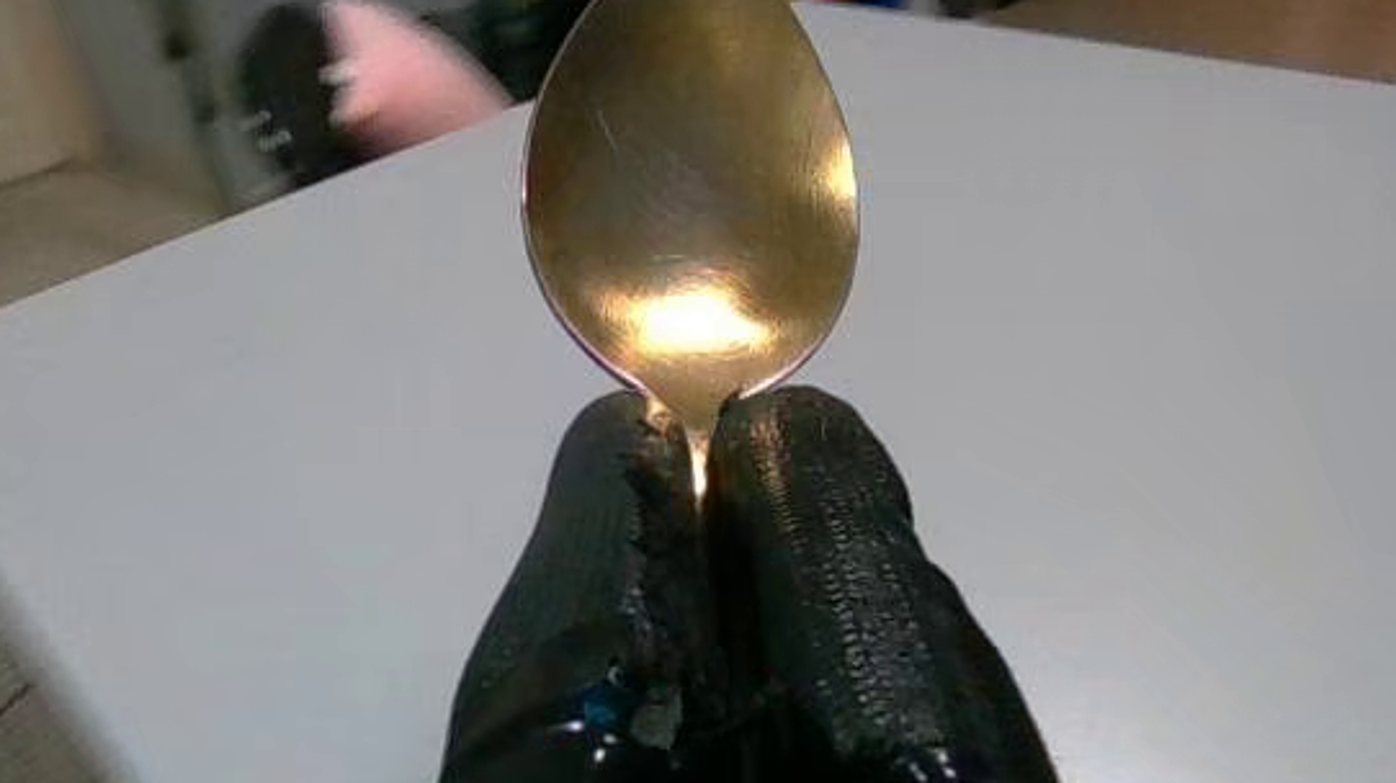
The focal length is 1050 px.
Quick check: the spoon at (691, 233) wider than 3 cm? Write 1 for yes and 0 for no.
1
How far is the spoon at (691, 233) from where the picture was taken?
11.9 cm
